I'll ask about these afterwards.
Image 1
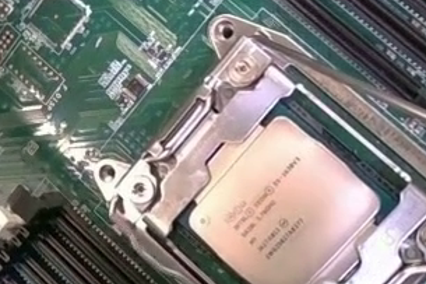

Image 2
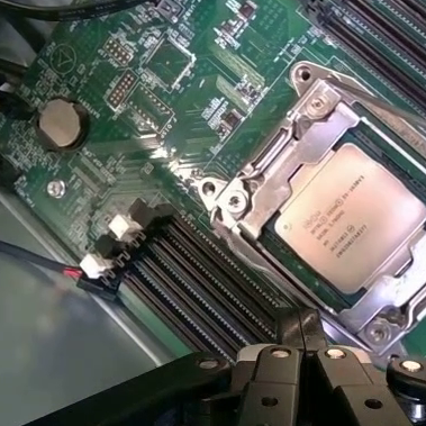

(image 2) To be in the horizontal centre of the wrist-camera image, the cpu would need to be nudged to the left.
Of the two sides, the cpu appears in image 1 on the right.
